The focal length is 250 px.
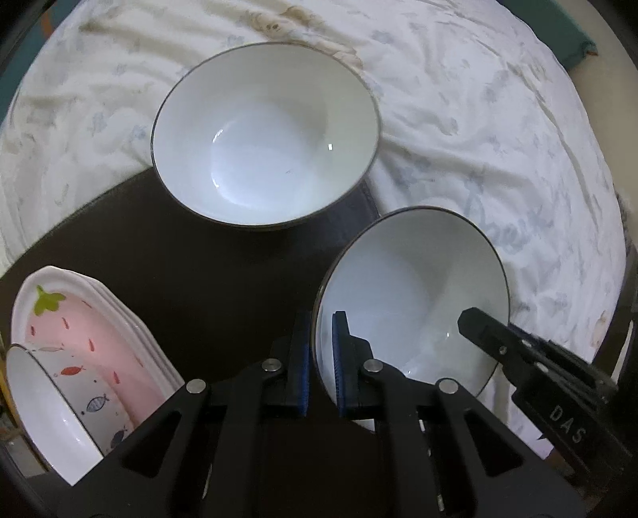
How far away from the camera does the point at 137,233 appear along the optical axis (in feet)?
0.443

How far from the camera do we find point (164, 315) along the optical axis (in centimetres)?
13.4

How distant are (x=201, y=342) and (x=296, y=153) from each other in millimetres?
135

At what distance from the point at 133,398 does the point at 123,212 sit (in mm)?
134

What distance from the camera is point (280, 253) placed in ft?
0.490

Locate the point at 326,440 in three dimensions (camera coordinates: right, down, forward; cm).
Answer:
(0.4, 13.4, 14.1)

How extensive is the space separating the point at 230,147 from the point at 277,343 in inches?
4.67

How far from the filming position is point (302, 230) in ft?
0.501

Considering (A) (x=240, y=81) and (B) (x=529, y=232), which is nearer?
(A) (x=240, y=81)

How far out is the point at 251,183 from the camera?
0.141 m

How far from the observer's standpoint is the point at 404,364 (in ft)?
0.450

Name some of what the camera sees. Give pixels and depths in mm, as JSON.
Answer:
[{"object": "empty bowl", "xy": [265, 135], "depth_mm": 142}]

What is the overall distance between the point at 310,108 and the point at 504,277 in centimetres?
15.7

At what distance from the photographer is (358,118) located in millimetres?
113

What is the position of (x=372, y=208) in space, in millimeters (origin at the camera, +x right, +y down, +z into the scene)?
(35, -32, 162)

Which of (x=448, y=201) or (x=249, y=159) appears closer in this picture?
(x=249, y=159)

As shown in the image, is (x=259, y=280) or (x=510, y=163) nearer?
(x=259, y=280)

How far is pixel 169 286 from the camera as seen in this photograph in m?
0.136
